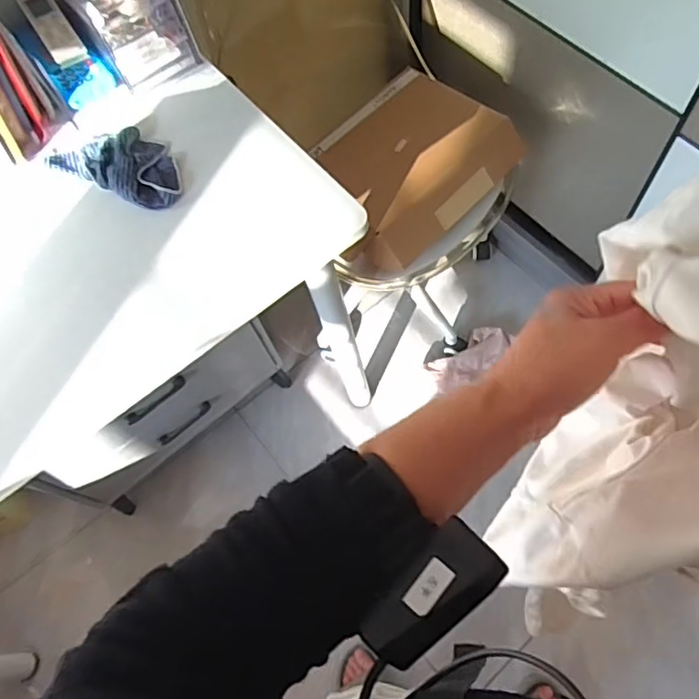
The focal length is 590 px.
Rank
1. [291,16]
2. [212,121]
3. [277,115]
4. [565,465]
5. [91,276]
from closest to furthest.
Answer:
[565,465], [91,276], [212,121], [291,16], [277,115]

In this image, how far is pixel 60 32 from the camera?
844mm

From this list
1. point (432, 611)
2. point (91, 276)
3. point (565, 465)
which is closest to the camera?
point (432, 611)

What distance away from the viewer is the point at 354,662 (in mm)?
1220

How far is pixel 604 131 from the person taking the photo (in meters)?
1.081

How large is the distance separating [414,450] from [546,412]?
0.243ft

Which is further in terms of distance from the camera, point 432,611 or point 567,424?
point 567,424

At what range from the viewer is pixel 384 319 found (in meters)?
1.572

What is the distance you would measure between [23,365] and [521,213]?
1169 mm

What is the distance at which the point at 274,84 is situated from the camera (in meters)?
1.126

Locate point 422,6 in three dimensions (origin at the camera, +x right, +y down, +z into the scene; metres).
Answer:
(0.165, -0.766, 1.268)

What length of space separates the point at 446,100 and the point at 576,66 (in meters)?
0.248

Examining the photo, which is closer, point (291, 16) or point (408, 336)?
point (291, 16)

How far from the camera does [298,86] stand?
1.161m

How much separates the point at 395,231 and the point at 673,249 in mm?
739

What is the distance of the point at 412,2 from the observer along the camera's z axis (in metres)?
1.252

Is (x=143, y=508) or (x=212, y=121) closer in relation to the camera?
(x=212, y=121)

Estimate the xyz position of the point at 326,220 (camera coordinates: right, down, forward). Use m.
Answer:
(-0.028, -0.167, 0.752)

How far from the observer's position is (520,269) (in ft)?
5.132

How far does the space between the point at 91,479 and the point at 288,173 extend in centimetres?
76.4

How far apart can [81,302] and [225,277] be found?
7.33 inches

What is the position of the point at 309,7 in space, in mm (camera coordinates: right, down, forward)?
(-71, -640, 1079)

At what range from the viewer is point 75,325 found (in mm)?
768
